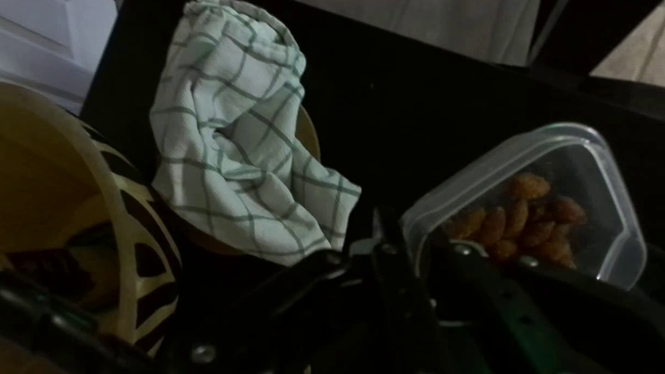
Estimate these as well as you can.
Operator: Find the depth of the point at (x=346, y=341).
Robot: 124 mm
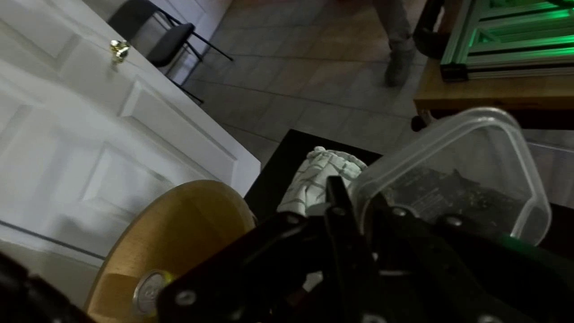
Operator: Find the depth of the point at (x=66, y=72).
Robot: 1033 mm
